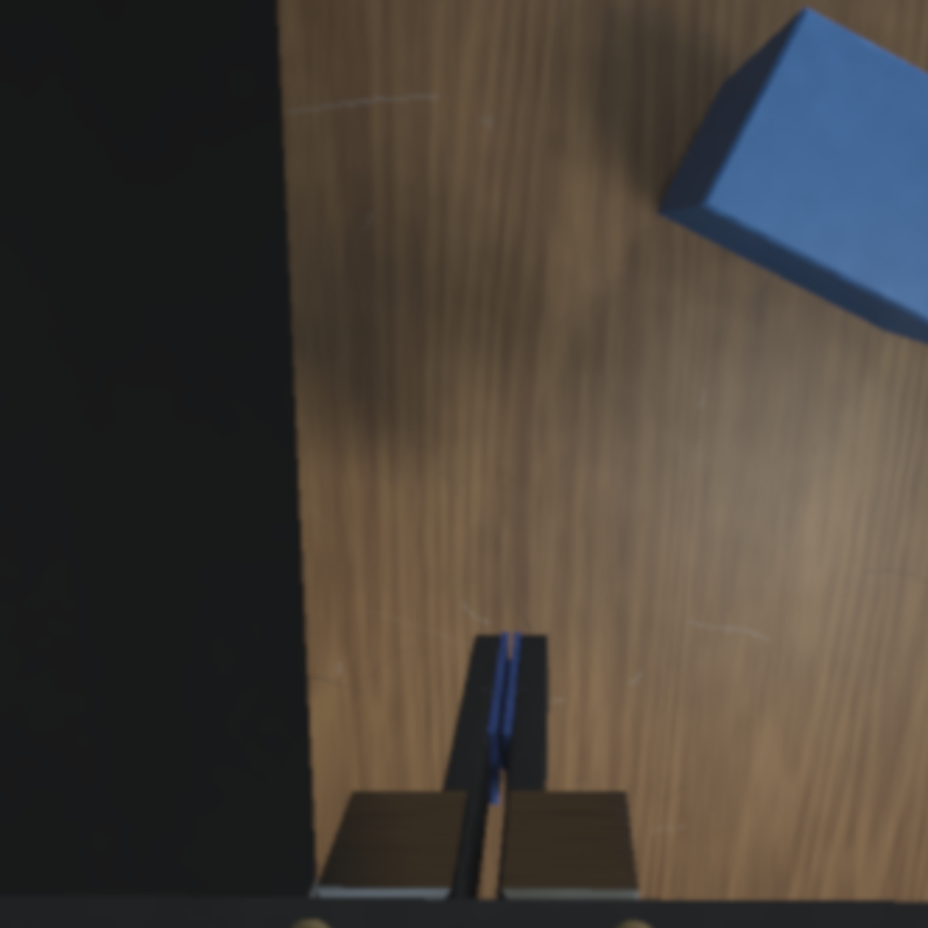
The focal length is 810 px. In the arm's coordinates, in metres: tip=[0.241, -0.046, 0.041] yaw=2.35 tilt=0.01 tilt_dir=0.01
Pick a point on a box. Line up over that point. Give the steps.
Box: at (901, 199)
Spot straight below the gripper: (530, 518)
Gap right in the image ≈ 0.069 m
Gap up in the image ≈ 0.087 m
Image right, in the arm's axes = (cos(yaw), sin(yaw)) = (cos(2.35), sin(2.35)) = (-0.703, 0.711)
Image up, in the arm's axes = (-sin(yaw), cos(yaw)) = (-0.711, -0.703)
Move = gap right × image right + gap up × image up = 0.069 × (-0.703, 0.711) + 0.087 × (-0.711, -0.703) = (-0.110, -0.012) m
Goal = tip + move = (0.241, -0.046) + (-0.110, -0.012) = (0.131, -0.058) m
Length of the move = √((-0.110)² + (-0.012)²) = 0.111 m
Lined up before moving (within 0.02 m)? 0.111 ≥ 0.02, so no
